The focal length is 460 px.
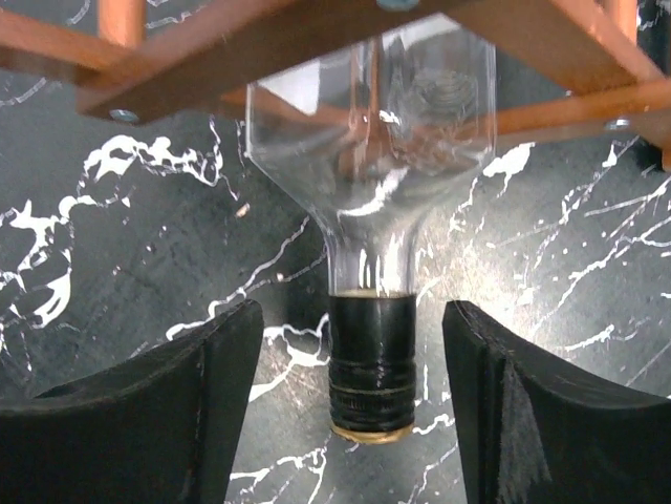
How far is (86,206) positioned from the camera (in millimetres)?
232

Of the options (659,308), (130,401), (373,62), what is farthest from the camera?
(659,308)

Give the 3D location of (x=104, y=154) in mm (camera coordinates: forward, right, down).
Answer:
(231, -112, -47)

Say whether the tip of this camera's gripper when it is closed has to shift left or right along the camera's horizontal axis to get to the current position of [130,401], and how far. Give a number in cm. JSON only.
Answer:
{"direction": "left", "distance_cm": 3.7}

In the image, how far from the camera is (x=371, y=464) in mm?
226

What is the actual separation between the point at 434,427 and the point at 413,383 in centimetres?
9.1

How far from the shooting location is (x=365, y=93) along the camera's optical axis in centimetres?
12.5

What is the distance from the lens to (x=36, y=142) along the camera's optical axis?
0.233 metres

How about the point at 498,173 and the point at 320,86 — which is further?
the point at 498,173

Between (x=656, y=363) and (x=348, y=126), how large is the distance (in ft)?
0.685

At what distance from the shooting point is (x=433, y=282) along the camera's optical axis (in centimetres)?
22.4

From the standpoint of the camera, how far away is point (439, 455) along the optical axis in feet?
0.737

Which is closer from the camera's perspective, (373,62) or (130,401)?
(130,401)

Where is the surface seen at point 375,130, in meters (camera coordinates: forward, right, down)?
(0.126, 0.011, -0.034)

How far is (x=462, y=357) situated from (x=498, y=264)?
119 mm

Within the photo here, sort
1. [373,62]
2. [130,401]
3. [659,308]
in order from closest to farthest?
1. [130,401]
2. [373,62]
3. [659,308]

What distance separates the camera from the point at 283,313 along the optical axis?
0.747ft

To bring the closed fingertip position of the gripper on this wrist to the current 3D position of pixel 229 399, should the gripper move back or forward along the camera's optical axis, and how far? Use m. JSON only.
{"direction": "back", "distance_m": 0.033}

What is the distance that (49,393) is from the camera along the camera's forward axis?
0.310 ft

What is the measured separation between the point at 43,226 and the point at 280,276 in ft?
0.385

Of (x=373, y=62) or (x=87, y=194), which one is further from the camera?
(x=87, y=194)

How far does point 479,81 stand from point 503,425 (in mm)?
99

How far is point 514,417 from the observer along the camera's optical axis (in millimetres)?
76

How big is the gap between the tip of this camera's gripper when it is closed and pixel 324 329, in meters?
0.081

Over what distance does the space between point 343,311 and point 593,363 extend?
0.156m

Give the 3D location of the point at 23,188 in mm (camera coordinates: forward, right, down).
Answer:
(233, -150, -31)

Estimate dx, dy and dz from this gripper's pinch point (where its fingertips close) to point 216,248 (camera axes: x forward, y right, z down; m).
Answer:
(0.080, -0.064, -0.021)
